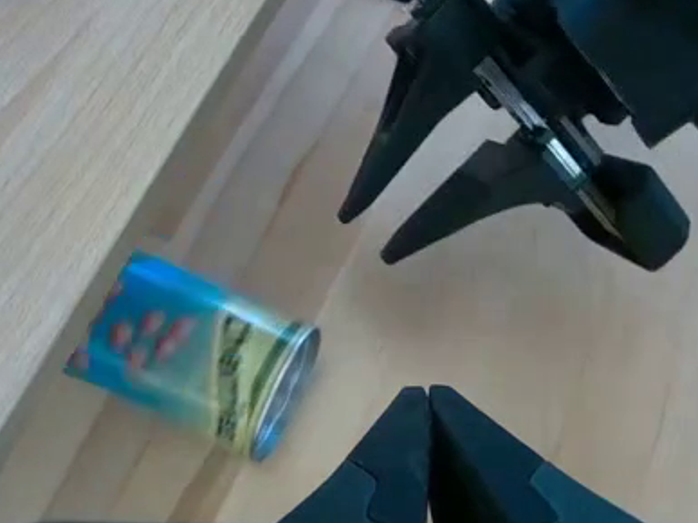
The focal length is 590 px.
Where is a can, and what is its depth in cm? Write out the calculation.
Position in the image: (188, 350)
Edges: (166, 417), (225, 289)
Size in pixels = √((225 - 166)² + (417 - 289)²) = 141 px
True size ≈ 6.2 cm
Distance from the camera = focal length × true size / size in pixels = 590 × 6.2 / 141 = 25.9 cm
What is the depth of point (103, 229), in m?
0.17
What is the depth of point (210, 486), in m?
0.29
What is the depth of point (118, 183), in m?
0.17
